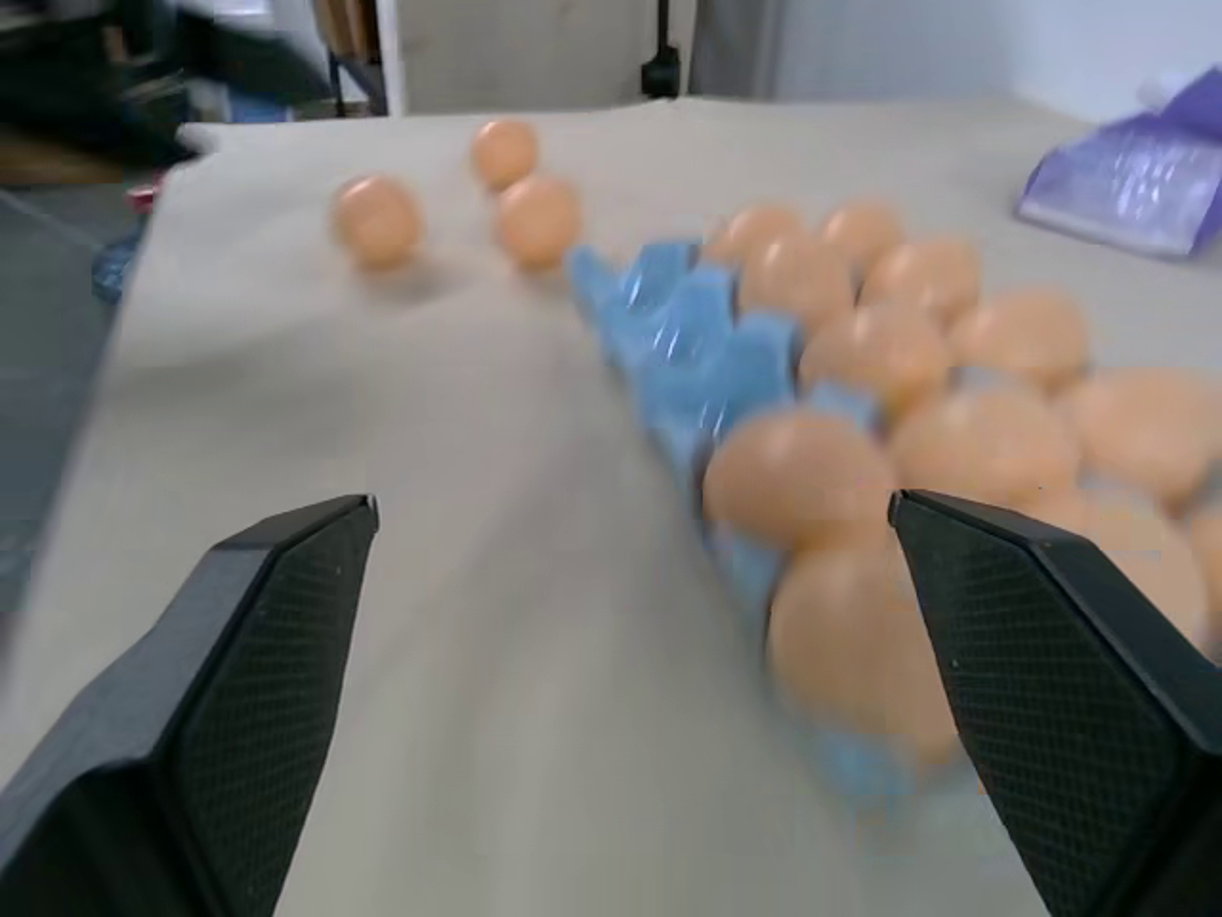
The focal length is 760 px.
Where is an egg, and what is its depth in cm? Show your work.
Location: (541, 209)
Endpoints: (539, 176), (539, 270)
Span in pixels = 270 - 176 = 94 px
Physical span ~ 4.5 cm
Distance from the camera = focal length * physical span / span in pixels = 760 * 4.5 / 94 = 36.4 cm
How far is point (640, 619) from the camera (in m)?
0.189
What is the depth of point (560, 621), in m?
0.187
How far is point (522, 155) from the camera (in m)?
0.457
